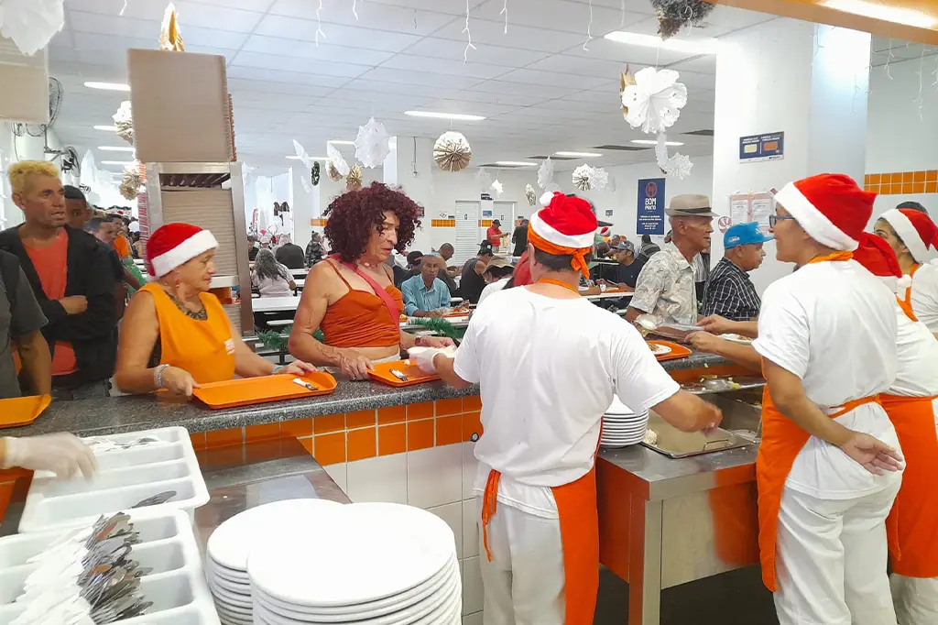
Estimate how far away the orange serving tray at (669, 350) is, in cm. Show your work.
Edges: (650, 348), (691, 351)
Actual size ~ 19.4 cm
Apparent size = sqrt((691 - 650)**2 + (351 - 348)**2) = 41 px
Focal length ~ 650 px
Depth = focal length * actual size / apparent size = 650 * 19.4 / 41 = 307.6 cm
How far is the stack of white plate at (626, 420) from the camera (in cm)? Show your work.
Edges: (617, 396), (617, 447)
Actual size ~ 18.5 cm
Apparent size = 447 - 396 = 51 px
Depth = focal length * actual size / apparent size = 650 * 18.5 / 51 = 235.8 cm
